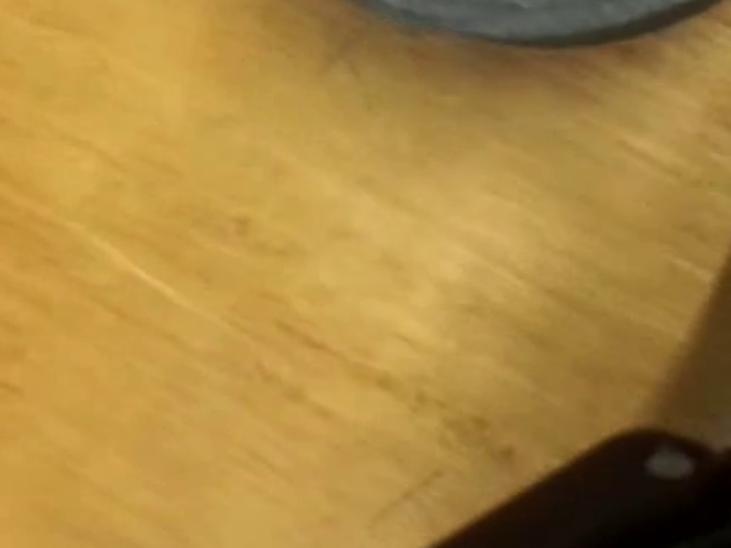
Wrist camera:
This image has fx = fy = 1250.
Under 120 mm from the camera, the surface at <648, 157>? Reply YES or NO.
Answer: NO
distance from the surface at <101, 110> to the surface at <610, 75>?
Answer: ~102 mm
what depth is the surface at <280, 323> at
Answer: ~264 mm
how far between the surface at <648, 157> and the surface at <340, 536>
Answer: ~101 mm
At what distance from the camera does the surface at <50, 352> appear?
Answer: ~277 mm
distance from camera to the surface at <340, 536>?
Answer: ~268 mm
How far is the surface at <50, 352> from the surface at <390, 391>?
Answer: ~70 mm
